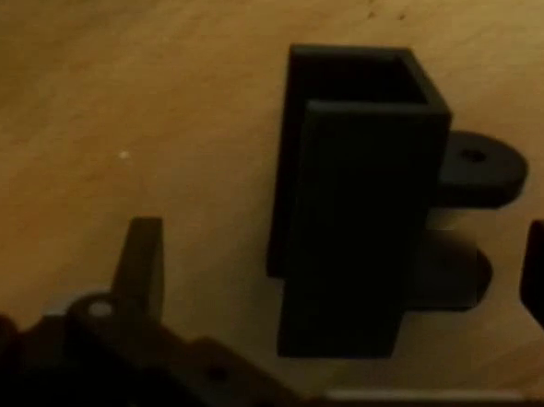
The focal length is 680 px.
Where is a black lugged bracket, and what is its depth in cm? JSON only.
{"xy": [377, 165], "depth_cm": 14.4}
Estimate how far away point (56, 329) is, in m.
0.116
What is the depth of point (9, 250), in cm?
20.6
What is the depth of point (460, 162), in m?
0.161
